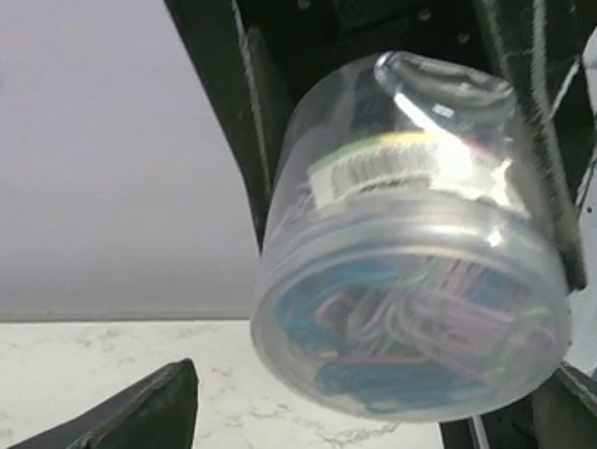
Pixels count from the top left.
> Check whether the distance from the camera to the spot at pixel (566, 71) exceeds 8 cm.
yes
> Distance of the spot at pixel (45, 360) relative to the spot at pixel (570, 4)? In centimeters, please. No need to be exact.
77 cm
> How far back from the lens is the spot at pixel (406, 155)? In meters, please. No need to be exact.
0.12 m
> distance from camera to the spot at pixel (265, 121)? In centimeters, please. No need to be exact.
17 cm
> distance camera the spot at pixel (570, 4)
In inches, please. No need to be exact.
7 in
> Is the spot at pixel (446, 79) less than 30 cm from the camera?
yes
